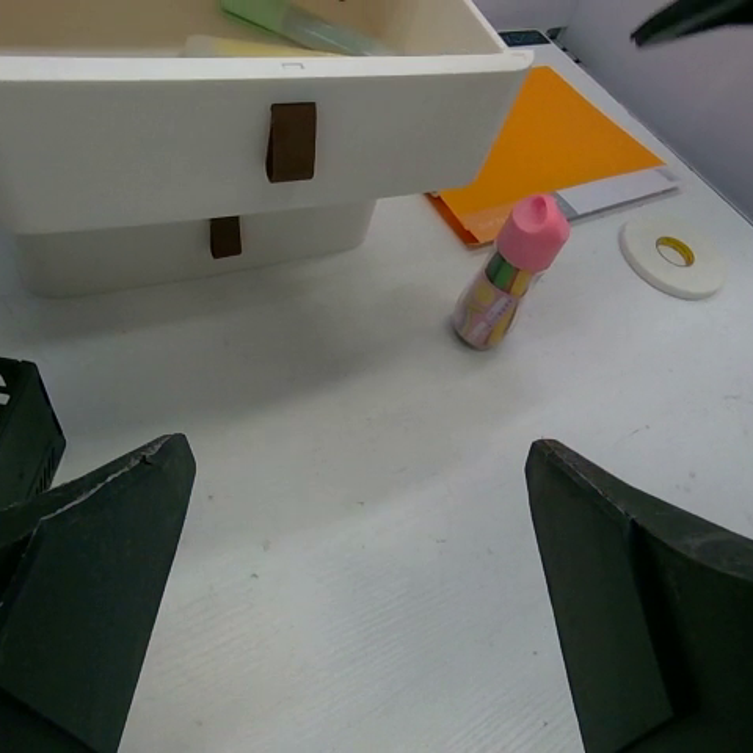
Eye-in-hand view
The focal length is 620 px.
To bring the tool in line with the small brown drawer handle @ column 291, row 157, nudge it left.
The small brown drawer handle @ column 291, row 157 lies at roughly 0.280 m from the camera.
